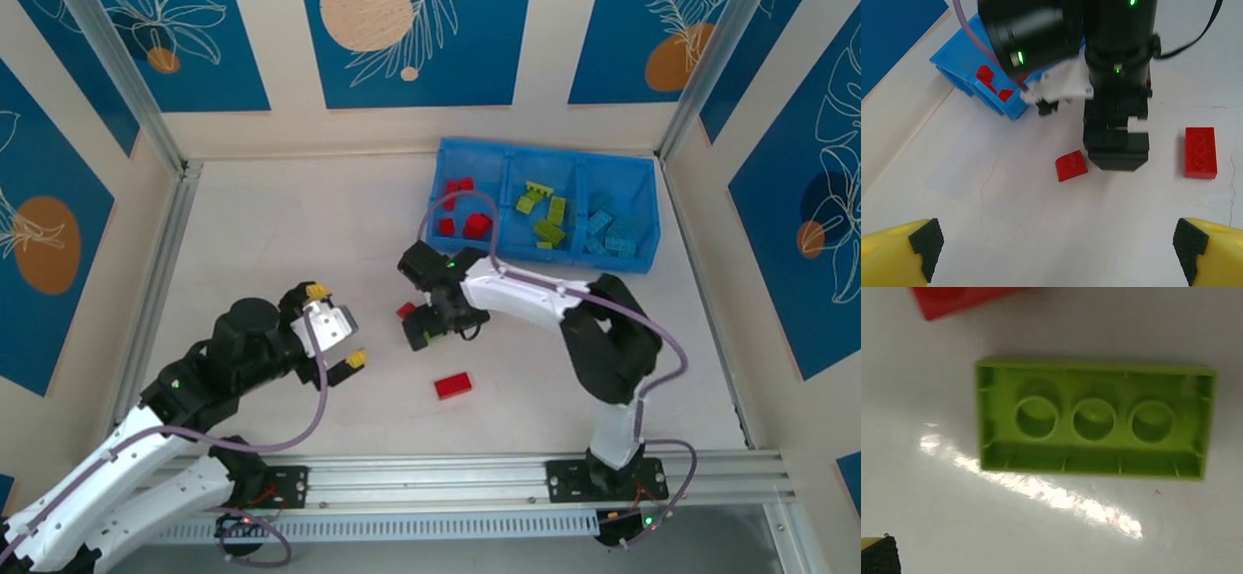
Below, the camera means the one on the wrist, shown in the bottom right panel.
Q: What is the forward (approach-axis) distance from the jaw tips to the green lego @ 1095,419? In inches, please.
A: The along-axis distance from the fingertips to the green lego @ 1095,419 works out to 1.4 in.
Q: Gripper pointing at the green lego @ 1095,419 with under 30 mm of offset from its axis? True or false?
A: true
